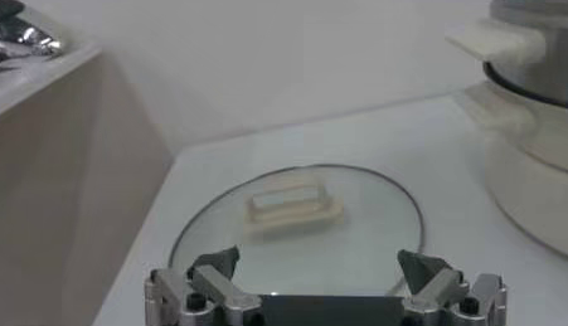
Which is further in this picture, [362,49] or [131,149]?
[131,149]

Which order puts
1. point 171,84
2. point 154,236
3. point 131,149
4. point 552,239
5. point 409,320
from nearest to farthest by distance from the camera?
point 409,320
point 552,239
point 154,236
point 171,84
point 131,149

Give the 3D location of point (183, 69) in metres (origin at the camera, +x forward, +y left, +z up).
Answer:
(0.694, 0.167, 0.155)

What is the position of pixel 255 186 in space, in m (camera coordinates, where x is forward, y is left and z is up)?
(0.566, 0.039, -0.032)

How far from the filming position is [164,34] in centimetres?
66.8

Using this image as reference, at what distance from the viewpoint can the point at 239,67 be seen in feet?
2.257

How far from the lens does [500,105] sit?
339 millimetres

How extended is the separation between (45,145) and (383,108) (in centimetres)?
60.6

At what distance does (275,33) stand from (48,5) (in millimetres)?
354

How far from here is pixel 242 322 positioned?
14.9 cm

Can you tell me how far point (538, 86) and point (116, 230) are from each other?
2.581 ft

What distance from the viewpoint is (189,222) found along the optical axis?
52.7 cm

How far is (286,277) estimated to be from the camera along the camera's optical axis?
1.354 ft

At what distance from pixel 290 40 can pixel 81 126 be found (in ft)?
1.312

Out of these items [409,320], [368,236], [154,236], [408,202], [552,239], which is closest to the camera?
[409,320]

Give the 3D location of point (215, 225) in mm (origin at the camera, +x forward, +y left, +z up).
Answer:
(511, 82, -76)

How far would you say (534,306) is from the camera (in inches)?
12.64

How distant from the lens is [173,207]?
0.575 m

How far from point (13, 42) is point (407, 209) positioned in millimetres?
588

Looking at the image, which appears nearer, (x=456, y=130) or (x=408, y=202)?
(x=408, y=202)

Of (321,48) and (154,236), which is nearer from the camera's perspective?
(154,236)

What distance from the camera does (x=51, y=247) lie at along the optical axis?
87.4cm

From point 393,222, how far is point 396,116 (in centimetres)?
26.6
